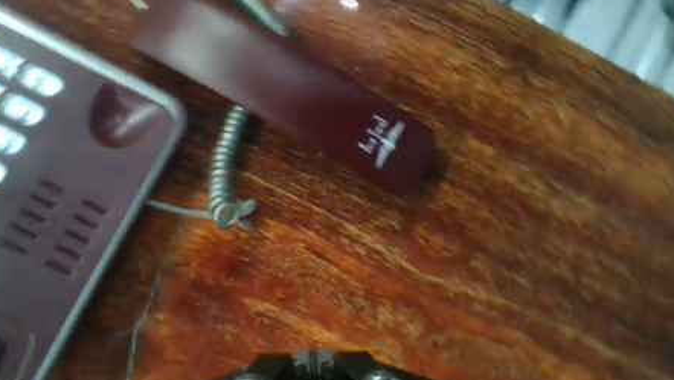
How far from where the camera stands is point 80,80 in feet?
1.23

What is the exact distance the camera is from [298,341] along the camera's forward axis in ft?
1.39

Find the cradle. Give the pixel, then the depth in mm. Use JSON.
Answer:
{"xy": [63, 232], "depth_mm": 360}

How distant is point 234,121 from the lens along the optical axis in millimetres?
404

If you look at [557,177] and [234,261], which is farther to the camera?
[557,177]

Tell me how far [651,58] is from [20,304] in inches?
16.33

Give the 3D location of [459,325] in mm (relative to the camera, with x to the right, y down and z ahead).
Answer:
(77, 85, 438)

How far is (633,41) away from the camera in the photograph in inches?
18.21

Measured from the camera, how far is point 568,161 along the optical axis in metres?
0.45

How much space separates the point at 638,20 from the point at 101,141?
352 mm

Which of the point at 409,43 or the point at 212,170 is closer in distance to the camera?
the point at 212,170

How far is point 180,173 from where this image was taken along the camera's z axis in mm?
412

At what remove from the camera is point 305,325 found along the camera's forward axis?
42.3 centimetres

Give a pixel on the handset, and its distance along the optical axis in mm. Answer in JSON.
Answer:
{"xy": [290, 95], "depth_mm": 391}

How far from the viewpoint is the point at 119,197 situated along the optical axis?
370 millimetres

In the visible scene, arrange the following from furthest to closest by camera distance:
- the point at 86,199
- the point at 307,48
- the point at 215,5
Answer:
the point at 307,48
the point at 215,5
the point at 86,199

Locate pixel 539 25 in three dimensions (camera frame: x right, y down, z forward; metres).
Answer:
(0.132, -0.107, 0.450)

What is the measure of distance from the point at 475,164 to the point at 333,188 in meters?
0.09
